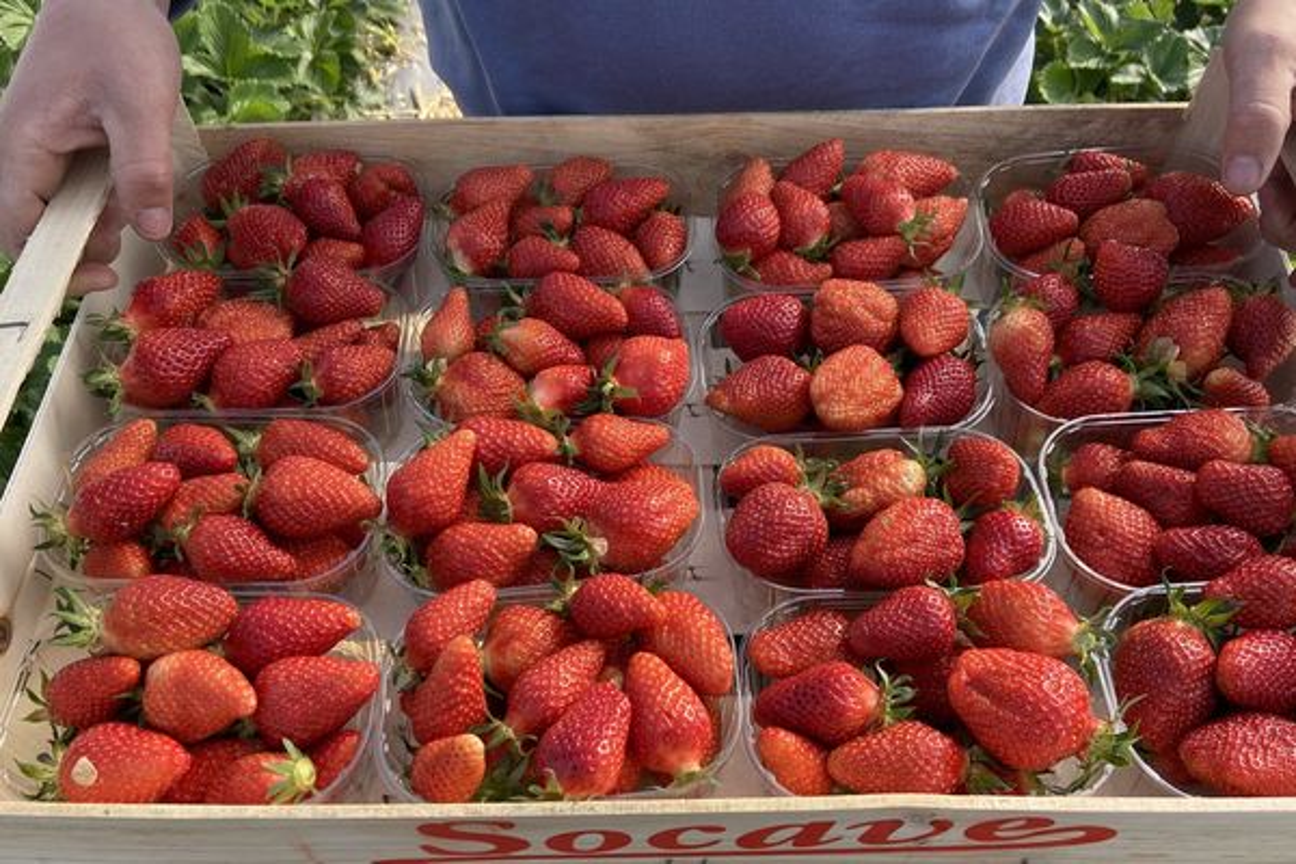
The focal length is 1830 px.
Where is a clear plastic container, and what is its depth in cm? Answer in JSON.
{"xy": [856, 608], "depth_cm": 58.6}
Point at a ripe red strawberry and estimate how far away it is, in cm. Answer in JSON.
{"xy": [1167, 672], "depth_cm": 55.7}
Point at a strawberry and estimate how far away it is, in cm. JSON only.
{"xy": [147, 618], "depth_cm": 56.5}
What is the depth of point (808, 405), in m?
0.637
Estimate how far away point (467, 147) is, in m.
0.739
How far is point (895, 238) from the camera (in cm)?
67.9
